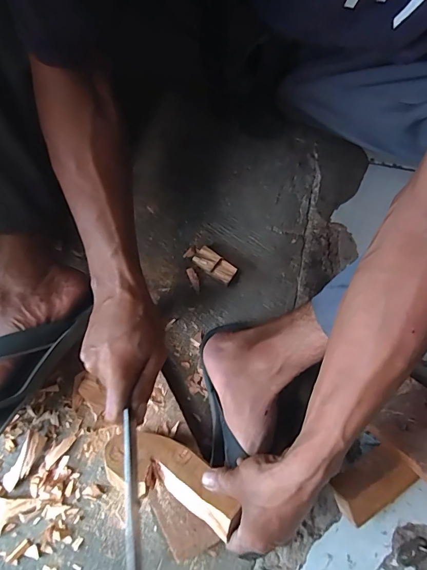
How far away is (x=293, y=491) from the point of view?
32.6cm

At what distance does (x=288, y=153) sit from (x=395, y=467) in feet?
1.525

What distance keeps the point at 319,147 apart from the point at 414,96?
0.818ft

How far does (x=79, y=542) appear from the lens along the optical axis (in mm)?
479

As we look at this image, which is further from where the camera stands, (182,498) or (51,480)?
(51,480)

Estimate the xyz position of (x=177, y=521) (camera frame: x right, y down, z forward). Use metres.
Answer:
(-0.044, 0.292, 0.466)

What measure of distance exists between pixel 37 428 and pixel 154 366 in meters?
0.247

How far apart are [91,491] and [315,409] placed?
332 millimetres

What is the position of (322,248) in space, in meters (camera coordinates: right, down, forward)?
(0.166, -0.055, 0.579)

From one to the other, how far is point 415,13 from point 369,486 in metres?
0.444

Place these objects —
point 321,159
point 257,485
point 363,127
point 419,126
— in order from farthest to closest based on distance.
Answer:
point 321,159
point 363,127
point 419,126
point 257,485

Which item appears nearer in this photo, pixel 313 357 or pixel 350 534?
pixel 313 357

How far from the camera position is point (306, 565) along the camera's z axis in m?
0.471

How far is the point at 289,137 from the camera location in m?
0.612

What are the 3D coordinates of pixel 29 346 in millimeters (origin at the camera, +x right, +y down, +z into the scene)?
(-223, 74, 457)

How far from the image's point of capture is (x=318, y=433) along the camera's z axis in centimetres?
32.7

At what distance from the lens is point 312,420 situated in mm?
337

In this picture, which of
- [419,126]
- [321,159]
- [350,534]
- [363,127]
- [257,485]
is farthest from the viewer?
[321,159]

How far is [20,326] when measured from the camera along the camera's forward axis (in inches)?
18.02

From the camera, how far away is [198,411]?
20.46 inches

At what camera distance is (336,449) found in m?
0.318

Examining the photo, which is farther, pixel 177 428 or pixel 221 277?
pixel 221 277

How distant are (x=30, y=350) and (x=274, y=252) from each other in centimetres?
36.0
